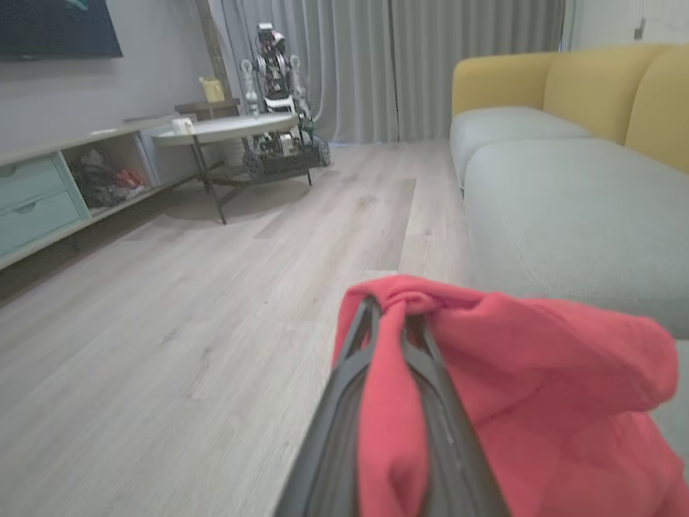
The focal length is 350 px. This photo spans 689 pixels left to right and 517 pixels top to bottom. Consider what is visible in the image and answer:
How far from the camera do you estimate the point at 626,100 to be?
1236 millimetres

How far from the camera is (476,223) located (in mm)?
998

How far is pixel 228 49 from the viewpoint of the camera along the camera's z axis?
3298mm

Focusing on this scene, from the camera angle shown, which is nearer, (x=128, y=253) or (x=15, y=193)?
(x=15, y=193)

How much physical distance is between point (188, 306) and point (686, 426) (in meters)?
1.316

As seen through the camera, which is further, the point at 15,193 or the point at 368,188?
the point at 368,188

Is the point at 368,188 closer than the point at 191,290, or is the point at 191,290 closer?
the point at 191,290

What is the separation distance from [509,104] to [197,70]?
249.6 cm

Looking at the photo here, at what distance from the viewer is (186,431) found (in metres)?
0.800

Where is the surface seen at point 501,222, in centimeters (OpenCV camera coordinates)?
(35.2, -8.1, 75.5)

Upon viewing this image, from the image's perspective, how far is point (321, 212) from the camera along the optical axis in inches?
75.47

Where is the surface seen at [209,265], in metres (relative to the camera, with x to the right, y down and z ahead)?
(-0.557, 0.030, 1.534)

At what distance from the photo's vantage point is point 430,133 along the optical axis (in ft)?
11.393

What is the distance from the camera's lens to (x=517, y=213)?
0.734m

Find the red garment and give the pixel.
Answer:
(537, 374)

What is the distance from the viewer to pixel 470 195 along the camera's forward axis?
120.8cm

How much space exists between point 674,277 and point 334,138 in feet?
11.754

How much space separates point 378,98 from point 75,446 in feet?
11.281
